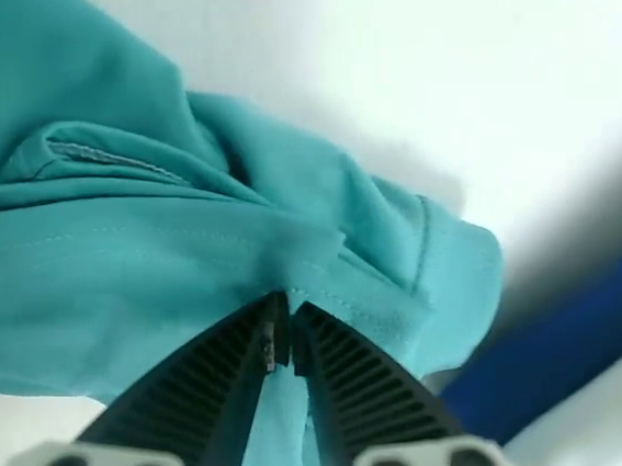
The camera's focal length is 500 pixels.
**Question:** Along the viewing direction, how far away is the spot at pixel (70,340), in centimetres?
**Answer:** 14.1 centimetres

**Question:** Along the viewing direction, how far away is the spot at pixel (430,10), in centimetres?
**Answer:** 13.3 centimetres

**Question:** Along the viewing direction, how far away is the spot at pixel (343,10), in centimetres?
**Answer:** 13.2 centimetres

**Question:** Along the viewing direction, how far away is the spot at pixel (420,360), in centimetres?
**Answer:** 14.7 centimetres

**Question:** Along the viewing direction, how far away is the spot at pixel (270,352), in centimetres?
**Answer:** 12.0 centimetres

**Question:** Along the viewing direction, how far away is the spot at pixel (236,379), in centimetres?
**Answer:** 9.8 centimetres

